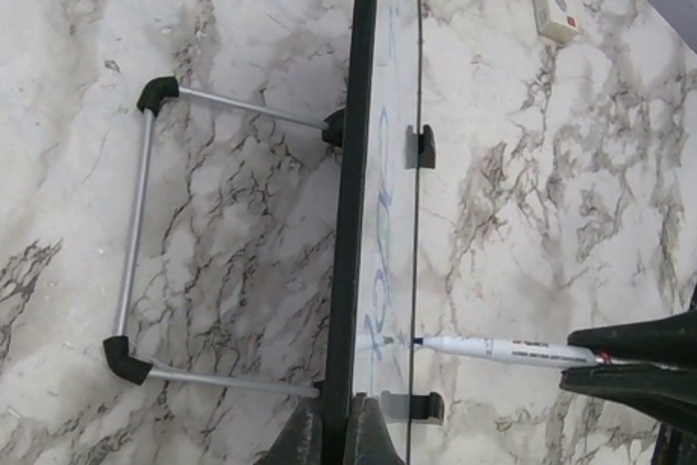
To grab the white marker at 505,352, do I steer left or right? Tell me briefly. The lateral correction needed for the white marker at 505,352 is to the right.
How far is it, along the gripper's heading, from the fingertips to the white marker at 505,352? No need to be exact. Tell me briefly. The gripper's remaining advance to be level with the white marker at 505,352 is 9 cm.
